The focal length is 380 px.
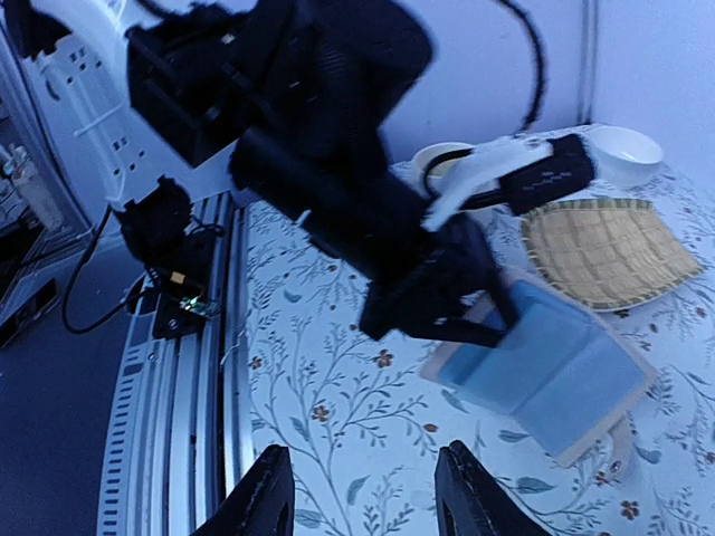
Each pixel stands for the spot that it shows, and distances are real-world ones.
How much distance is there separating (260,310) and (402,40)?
346mm

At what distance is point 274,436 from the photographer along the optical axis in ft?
0.999

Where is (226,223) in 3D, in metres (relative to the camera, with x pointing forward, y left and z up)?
(0.571, 0.208, 0.066)

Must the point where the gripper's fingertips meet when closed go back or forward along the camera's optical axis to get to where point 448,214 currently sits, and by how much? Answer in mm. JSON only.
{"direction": "forward", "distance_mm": 87}

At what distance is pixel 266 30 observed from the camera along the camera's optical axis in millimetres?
125

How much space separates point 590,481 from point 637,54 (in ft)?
2.184

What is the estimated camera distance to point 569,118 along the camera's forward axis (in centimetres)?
68.1

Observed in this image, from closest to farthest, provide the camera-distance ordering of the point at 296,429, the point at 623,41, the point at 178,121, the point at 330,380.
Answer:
the point at 178,121 → the point at 296,429 → the point at 330,380 → the point at 623,41

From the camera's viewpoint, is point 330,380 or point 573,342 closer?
point 573,342

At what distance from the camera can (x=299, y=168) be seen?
0.175m

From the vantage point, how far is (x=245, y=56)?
5.50 inches

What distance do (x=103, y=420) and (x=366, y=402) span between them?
29.5 centimetres

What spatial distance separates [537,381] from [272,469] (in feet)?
0.696

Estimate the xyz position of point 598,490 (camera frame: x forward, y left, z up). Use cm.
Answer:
(21.4, -18.1, -17.0)

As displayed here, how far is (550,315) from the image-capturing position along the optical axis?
0.219 m

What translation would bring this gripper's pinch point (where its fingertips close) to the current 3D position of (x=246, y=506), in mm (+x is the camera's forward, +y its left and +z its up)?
(-30, 24, 4)

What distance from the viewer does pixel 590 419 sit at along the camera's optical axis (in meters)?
0.224

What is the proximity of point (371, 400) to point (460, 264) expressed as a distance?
19.0 centimetres

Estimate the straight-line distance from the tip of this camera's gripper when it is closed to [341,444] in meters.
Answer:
0.219

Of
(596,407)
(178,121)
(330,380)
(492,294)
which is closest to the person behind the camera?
(178,121)

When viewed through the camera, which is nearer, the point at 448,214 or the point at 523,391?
the point at 448,214

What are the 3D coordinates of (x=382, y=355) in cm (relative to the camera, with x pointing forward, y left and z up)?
(34.9, -2.2, -8.4)

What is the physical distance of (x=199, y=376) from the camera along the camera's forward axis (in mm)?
362

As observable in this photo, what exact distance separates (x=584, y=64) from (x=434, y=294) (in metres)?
0.712

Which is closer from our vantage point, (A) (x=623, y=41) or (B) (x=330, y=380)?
(B) (x=330, y=380)

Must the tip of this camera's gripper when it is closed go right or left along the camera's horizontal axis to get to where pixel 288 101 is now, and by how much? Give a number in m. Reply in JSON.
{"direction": "left", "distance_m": 0.029}

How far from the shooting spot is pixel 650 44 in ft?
1.413
